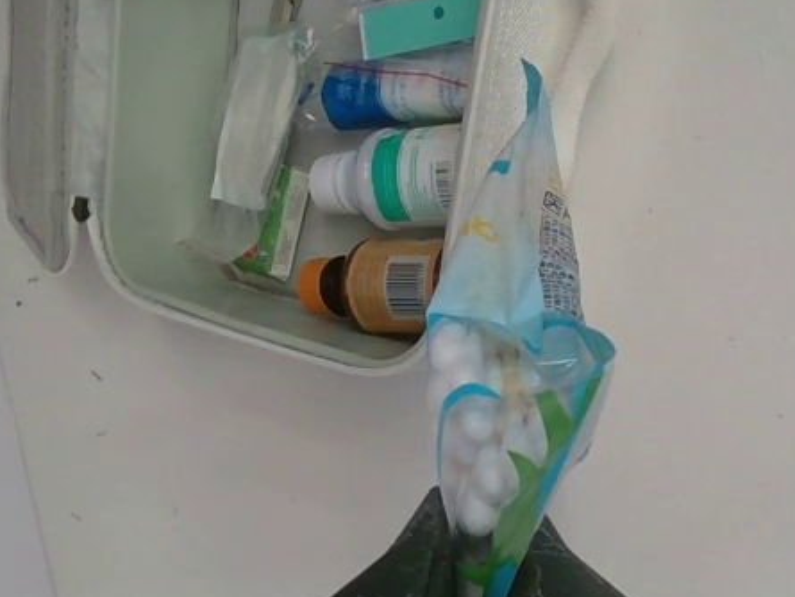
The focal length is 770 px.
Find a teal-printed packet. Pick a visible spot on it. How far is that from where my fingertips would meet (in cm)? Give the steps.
Where the fingertips would meet: pixel (481, 504), depth: about 14.9 cm
Teal-printed packet: pixel (520, 361), depth: about 12.7 cm
Ahead = object depth - fingertip depth = 12.7 - 14.9 = -2.2 cm
Right of the fingertips: about 0.7 cm
Down from the fingertips: about -2.6 cm
Distance = sqrt(ahead^2 + right^2 + down^2) = sqrt((-2.2)^2 + 0.7^2 + (-2.6)^2) = 3.5 cm
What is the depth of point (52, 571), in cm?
61.5
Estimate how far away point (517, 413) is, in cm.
12.1
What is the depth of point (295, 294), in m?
0.410
